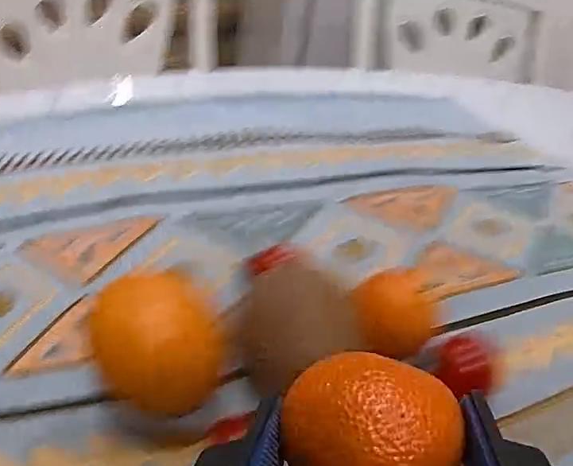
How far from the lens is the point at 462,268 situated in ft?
0.905

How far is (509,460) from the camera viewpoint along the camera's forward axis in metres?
0.080

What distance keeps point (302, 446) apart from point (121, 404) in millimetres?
120

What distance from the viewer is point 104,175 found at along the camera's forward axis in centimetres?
30.9

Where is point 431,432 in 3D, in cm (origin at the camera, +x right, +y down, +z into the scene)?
(2.9, 4.1, 9.2)

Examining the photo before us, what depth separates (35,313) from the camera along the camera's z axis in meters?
0.222

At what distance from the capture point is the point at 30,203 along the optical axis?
0.928 ft

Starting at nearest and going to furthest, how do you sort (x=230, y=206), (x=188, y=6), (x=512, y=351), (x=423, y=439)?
1. (x=423, y=439)
2. (x=512, y=351)
3. (x=230, y=206)
4. (x=188, y=6)

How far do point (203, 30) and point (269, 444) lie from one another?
0.629 m

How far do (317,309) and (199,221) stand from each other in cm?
12.2

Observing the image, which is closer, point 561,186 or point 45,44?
point 561,186

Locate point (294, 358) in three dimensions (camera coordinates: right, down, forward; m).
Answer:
(0.002, 0.046, 0.178)

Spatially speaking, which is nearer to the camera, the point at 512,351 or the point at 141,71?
the point at 512,351

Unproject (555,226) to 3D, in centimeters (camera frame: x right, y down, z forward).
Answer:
(19.6, -0.8, 32.2)

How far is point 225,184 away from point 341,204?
0.248 ft

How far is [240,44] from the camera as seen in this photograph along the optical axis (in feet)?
5.168

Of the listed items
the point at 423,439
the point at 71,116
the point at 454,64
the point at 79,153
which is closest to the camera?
the point at 423,439

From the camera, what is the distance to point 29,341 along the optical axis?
0.209 metres

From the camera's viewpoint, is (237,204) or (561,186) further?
(561,186)

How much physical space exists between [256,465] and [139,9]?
2.167ft

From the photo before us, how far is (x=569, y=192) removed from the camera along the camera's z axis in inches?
14.22

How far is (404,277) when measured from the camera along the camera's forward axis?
216 millimetres

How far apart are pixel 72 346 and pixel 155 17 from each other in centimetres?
52.6
